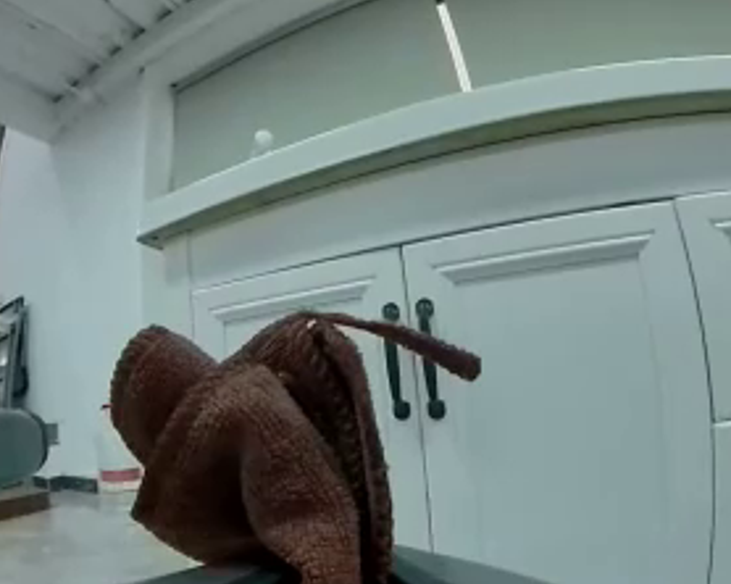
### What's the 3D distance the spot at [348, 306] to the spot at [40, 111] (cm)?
Around 367.2 centimetres, point to point.

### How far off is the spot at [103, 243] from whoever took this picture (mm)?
I'd say 2206 millimetres.

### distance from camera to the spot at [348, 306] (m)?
The spot at [348, 306] sits about 0.456 metres away.

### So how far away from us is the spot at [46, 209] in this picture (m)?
It's about 2.584 metres away.

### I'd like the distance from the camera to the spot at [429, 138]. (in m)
0.420 metres, roughly.

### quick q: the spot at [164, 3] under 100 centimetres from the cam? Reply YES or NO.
NO

